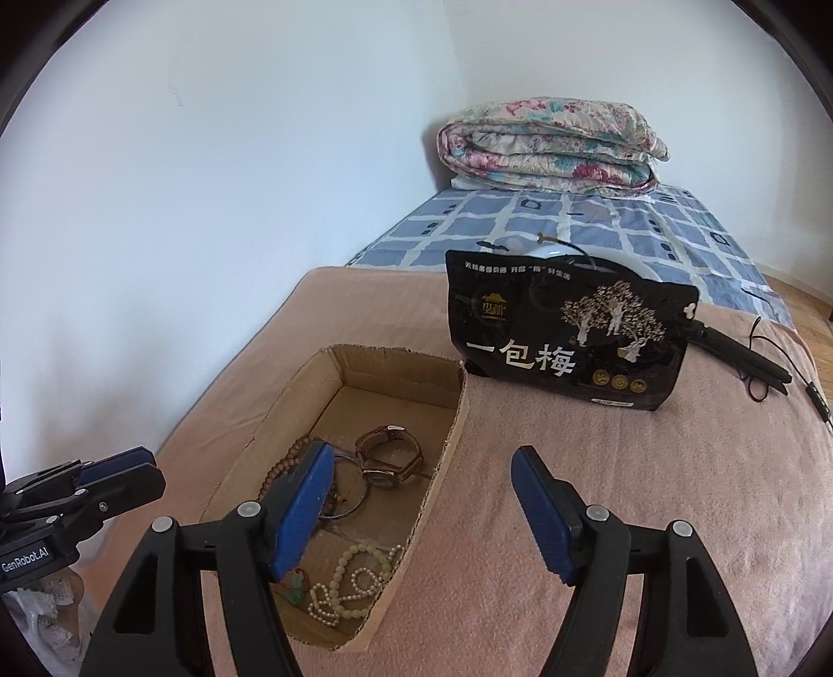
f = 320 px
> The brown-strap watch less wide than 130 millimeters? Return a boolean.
True
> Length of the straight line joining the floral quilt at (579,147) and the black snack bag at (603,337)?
Approx. 832 millimeters.
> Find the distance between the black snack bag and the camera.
Approx. 252 millimeters.
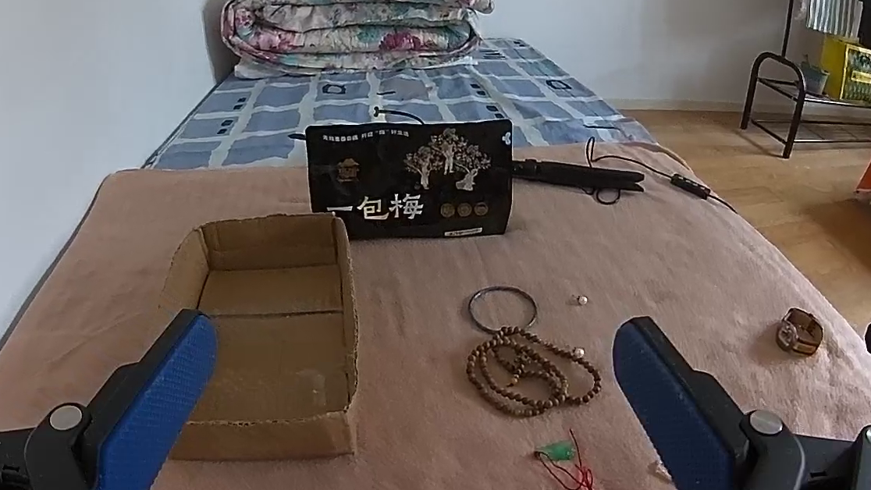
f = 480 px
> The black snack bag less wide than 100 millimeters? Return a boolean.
False
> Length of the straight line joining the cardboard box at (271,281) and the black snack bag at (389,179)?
Approx. 175 millimeters.
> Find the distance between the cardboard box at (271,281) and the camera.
Approx. 498 millimeters.
